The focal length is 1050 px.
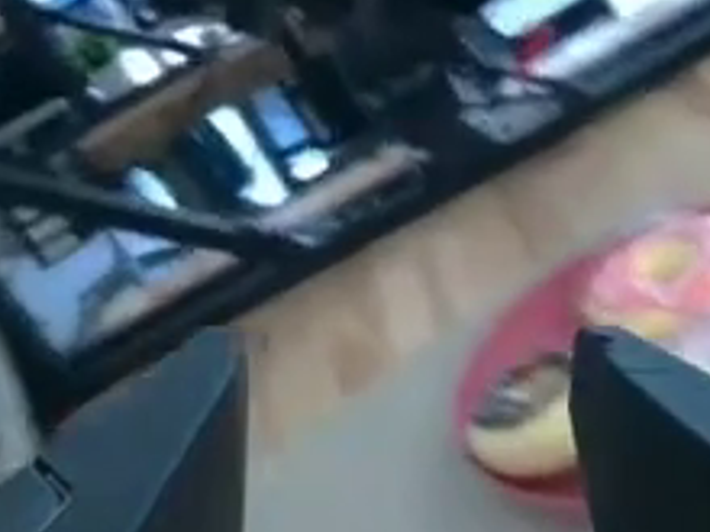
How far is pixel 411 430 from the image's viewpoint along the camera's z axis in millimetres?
559

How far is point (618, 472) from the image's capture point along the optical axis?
96 mm

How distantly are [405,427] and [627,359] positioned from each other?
0.475 metres

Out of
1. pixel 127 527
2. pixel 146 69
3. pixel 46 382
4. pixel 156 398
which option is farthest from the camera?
pixel 146 69

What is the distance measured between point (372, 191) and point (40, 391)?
299 millimetres

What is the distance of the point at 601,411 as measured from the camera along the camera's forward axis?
99mm

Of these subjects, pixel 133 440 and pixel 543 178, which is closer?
pixel 133 440

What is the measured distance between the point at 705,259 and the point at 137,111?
1.464m

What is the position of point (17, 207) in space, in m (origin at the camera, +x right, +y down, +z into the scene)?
(-0.245, -0.043, 0.755)

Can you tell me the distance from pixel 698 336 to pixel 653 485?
0.363 m

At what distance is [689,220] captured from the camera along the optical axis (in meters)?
0.513

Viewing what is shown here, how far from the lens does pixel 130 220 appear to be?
0.770 meters

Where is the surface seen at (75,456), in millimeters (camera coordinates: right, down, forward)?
(-20, 13, 75)

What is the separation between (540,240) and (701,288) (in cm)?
19.5

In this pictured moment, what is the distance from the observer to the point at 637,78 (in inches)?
29.86

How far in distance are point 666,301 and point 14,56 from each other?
68.94 inches

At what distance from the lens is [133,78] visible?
6.476 ft

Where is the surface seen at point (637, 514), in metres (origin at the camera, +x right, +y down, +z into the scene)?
(0.024, 0.021, 0.092)

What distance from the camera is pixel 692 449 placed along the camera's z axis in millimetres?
81

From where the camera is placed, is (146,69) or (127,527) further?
(146,69)

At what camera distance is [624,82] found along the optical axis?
759 mm

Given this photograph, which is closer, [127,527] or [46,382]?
[127,527]

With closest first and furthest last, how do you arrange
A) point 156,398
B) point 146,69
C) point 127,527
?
point 127,527
point 156,398
point 146,69
